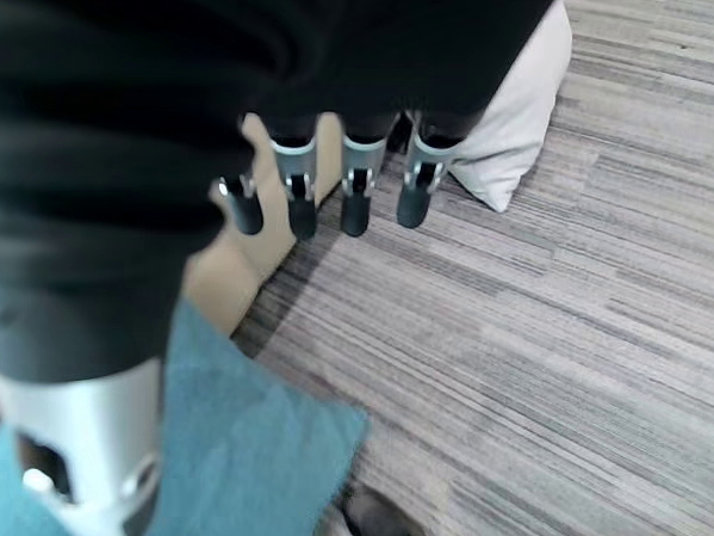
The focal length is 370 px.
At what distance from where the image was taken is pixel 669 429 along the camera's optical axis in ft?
1.662

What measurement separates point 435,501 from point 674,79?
91.3 cm

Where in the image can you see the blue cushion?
(234,460)

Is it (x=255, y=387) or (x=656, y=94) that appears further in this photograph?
(x=656, y=94)

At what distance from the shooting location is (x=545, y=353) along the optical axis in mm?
571

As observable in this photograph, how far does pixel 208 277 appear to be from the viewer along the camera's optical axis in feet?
1.564

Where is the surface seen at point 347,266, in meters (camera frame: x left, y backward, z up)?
(0.018, -0.686, 0.002)

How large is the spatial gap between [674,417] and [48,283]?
68.3 cm

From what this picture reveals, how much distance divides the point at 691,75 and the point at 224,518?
109.3 cm

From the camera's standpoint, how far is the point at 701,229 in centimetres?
63.7

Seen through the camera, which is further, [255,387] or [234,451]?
[255,387]

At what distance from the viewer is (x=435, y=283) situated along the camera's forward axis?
2.125 ft

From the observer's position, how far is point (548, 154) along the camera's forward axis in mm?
749

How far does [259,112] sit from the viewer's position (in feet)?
0.277

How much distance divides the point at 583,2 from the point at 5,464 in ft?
4.274

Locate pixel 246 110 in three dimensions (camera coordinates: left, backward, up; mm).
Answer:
(18, -61, 25)

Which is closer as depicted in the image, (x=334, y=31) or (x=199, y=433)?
(x=334, y=31)

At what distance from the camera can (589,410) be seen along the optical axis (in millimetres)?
528

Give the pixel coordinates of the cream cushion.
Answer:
(513, 127)
